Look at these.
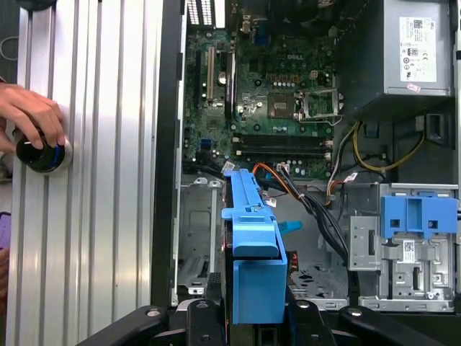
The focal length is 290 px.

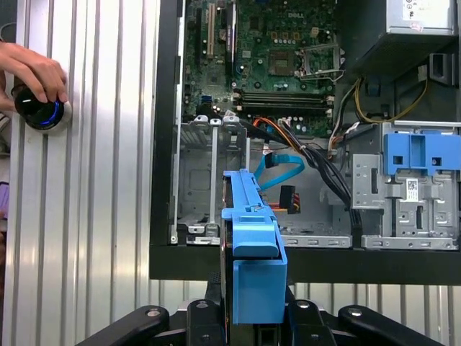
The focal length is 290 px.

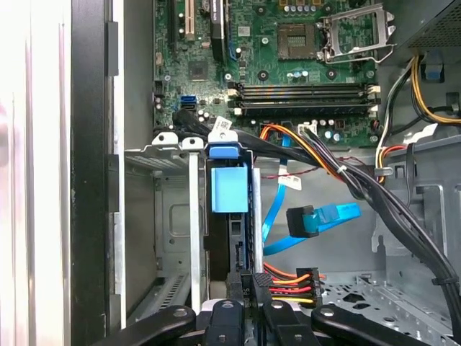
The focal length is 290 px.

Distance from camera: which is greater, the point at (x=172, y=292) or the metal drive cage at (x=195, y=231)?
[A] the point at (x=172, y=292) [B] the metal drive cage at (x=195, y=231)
A

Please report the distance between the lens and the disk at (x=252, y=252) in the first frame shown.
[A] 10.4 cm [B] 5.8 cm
A

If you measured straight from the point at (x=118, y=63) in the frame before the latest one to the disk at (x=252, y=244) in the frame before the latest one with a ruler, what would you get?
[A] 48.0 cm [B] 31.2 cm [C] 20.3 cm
A

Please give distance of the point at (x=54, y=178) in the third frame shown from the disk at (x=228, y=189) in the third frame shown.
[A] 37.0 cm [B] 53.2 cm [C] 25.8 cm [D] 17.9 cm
C

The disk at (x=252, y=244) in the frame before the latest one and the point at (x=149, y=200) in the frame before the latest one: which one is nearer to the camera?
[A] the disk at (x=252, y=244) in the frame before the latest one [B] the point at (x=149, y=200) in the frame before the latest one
A

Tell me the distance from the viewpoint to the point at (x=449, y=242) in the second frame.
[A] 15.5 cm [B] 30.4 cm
B

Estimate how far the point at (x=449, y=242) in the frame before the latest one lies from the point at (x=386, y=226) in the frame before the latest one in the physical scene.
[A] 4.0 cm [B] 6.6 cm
B

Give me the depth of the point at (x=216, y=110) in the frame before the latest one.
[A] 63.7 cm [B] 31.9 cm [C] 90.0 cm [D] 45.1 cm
D

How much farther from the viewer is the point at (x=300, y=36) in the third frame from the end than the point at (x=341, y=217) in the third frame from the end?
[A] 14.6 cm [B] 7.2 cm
B

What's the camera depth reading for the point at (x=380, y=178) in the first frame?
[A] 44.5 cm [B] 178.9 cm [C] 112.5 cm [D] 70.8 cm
A

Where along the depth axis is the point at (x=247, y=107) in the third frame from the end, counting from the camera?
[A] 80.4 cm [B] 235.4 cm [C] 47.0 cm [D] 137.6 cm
C

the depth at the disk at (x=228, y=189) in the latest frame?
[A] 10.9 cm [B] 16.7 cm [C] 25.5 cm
B

